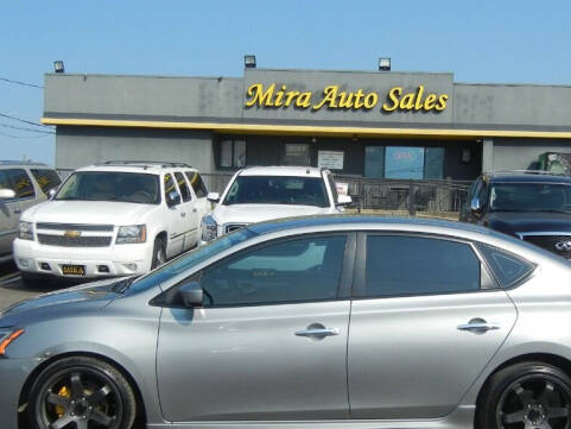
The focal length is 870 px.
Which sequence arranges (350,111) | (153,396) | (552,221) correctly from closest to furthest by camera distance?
(153,396)
(552,221)
(350,111)

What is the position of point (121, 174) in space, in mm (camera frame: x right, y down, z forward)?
(-2632, -644, 14116)

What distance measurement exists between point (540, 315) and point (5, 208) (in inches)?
425

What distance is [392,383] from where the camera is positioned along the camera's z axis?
5.48m

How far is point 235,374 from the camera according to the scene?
5.43 m

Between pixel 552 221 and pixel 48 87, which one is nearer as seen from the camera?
pixel 552 221

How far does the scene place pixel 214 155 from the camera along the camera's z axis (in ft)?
110

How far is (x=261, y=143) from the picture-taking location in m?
34.1

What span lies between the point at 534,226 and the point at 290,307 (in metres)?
7.30

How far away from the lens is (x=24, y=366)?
5519 mm

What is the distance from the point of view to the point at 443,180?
3191cm

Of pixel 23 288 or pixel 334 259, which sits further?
pixel 23 288

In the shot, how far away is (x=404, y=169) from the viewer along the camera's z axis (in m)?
33.6

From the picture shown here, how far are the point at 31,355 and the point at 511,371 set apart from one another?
3.07 metres

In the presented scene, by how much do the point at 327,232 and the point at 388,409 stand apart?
1235 mm

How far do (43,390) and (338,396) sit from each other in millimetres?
1883

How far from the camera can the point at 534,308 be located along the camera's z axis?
221 inches

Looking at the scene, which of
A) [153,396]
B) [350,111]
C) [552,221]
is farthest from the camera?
[350,111]

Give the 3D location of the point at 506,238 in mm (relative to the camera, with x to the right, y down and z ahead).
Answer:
(1520, 163, 5960)

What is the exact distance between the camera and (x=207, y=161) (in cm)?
3293

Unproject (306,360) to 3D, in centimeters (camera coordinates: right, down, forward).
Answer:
(13, 92, 543)

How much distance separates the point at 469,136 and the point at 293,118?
6.47 meters

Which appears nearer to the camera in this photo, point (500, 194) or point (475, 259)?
point (475, 259)
